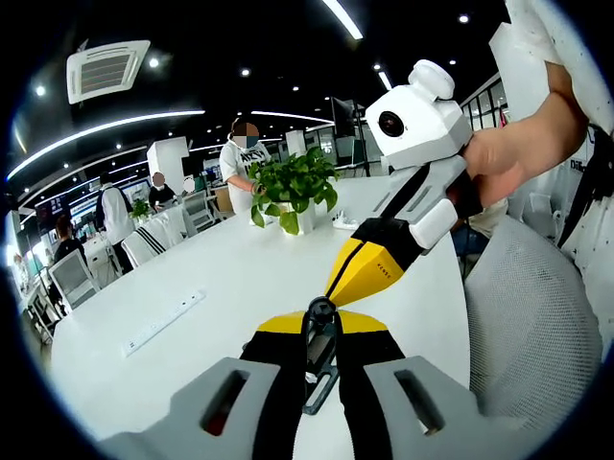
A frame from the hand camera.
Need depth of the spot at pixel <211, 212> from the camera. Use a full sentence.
In this image, the depth of the spot at pixel <211, 212> is roughly 302.7 cm.
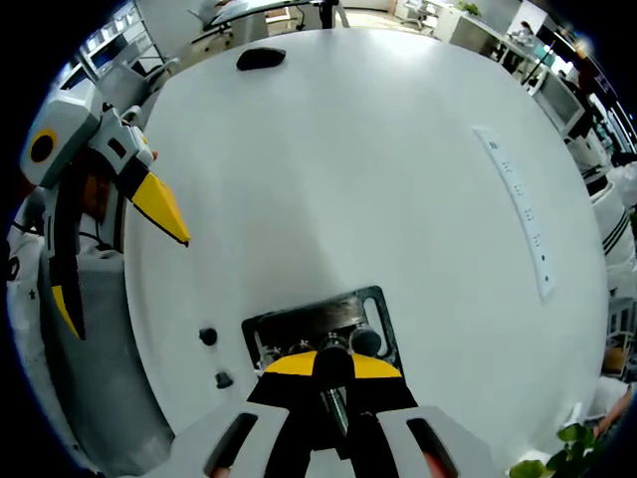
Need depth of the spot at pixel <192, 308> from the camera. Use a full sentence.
In this image, the depth of the spot at pixel <192, 308> is roughly 18.5 cm.
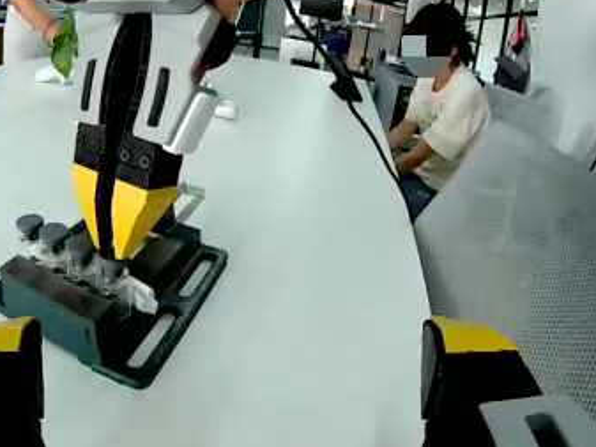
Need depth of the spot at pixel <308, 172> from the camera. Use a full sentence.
In this image, the depth of the spot at pixel <308, 172> is roughly 53.2 cm.
